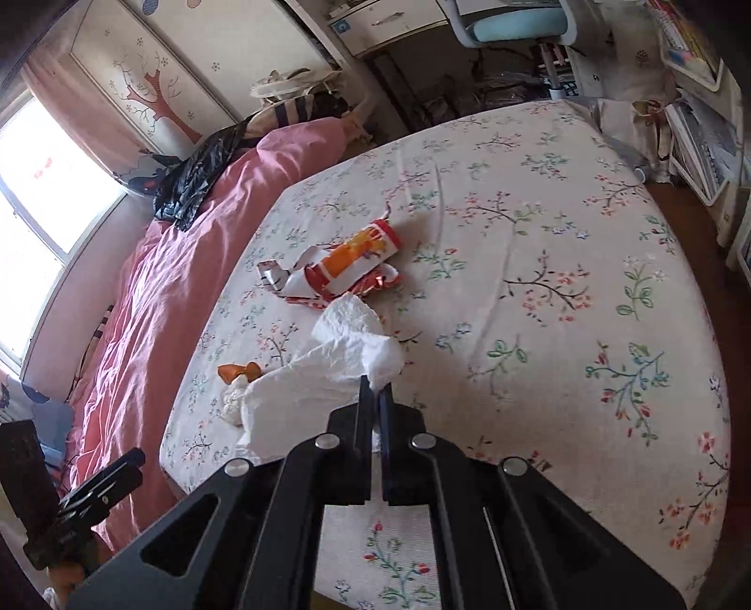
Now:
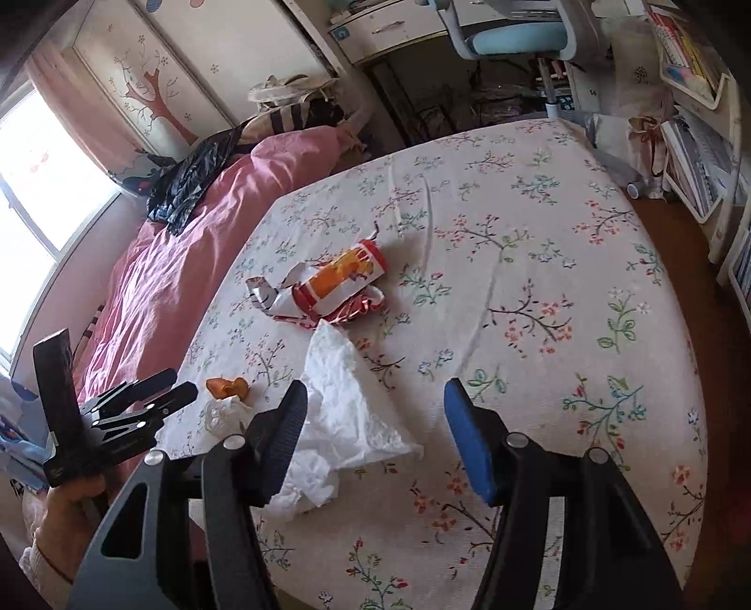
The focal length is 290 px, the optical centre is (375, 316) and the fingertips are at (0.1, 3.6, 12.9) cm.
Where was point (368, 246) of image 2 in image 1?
[381, 225]
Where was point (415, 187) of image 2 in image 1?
[424, 169]
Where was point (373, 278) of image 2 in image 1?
[386, 256]
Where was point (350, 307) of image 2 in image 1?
[364, 284]
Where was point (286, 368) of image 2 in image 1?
[301, 350]
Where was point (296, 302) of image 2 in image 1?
[309, 282]
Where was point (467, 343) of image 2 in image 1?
[484, 315]
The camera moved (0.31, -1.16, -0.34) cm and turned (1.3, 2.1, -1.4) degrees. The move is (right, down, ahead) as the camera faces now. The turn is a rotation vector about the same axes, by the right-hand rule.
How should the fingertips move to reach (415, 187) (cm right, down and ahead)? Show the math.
In image 1: (424, 169)
Lens distortion: too large to triangulate
Depth ~ 29.6 cm
Right of the camera ~ 4.4 cm
Down from the camera ~ -14.2 cm
Offset = (right, down, depth) - fingertips = (4.4, -14.2, 29.6) - (0.1, 3.6, 12.9) = (4.3, -17.8, 16.7) cm
If I closed now, would that point be between the fingertips? no
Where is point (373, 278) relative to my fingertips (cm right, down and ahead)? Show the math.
In image 1: (386, 256)
Lens distortion: small
With the camera's turn undone = (386, 256) rotated by (-1.3, -2.1, 1.4) degrees = (377, 263)
Disparity in y = 263 - 278 = -15 px
Pixels from centre = 263 - 316 = -53 px
Depth = (focal length * move down - pixels from centre * move ahead) / disparity = (290 * (-1.16) - (-53) * (-0.34)) / (-15) = (-336.4 - 18.02) / (-15) = -354.42 / (-15) = 23.6 cm
Right of the camera = (x - centre x) * depth / focal length = (373 - 375) * 23.6 / 290 = -0.2 cm
Down from the camera = (y - centre y) * depth / focal length = (278 - 316) * 23.6 / 290 = -3.1 cm
Offset = (right, down, depth) - fingertips = (-0.2, -3.1, 23.6) - (0.1, 3.6, 12.9) = (-0.3, -6.7, 10.7) cm
If I closed now, would that point be between the fingertips? no
